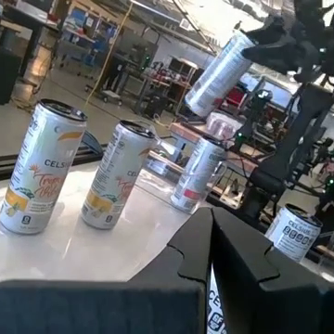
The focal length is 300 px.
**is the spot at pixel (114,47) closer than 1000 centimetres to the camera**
yes

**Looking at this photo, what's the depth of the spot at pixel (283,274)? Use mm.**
59 millimetres

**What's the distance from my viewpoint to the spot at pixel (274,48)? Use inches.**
18 inches

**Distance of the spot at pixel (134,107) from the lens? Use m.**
4.68 metres

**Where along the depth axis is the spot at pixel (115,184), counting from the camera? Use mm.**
431 millimetres

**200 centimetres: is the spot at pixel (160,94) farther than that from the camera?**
yes

